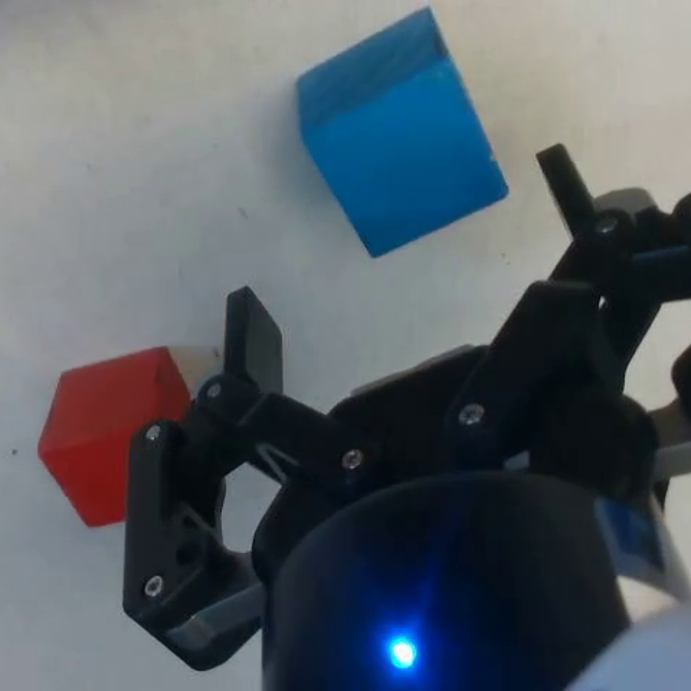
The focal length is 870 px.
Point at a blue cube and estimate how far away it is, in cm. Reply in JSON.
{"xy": [395, 137], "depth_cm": 25.4}
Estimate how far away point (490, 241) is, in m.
0.339
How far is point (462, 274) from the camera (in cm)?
34.8
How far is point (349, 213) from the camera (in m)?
0.271
